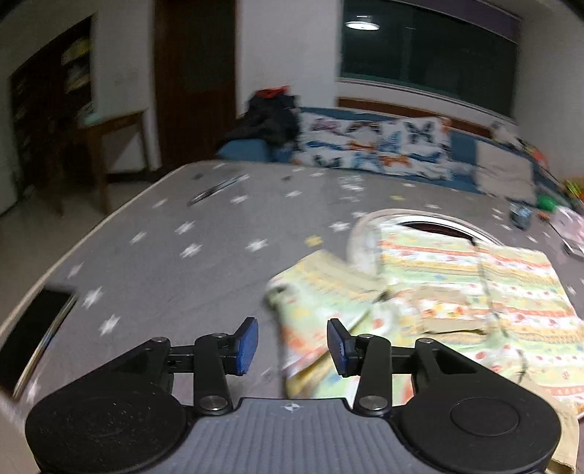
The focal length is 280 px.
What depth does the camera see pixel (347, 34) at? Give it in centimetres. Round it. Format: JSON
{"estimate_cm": 219}
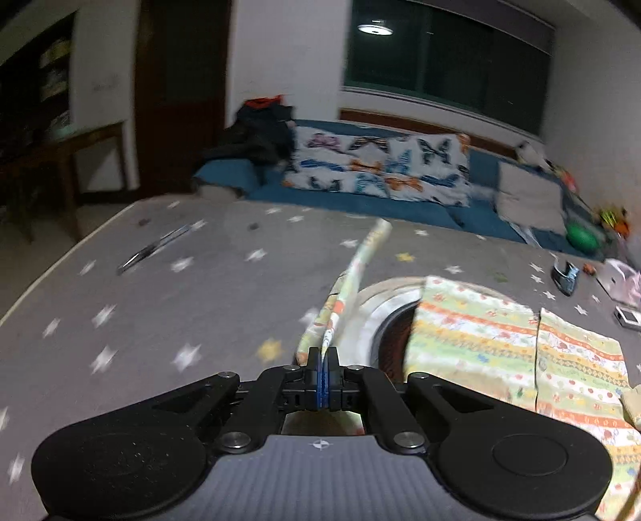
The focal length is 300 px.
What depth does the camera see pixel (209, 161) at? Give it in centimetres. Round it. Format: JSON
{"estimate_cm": 127}
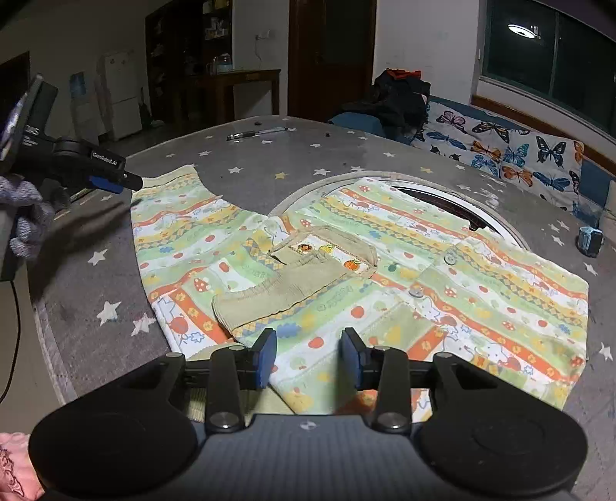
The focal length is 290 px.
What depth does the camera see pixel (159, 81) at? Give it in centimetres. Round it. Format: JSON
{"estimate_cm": 330}
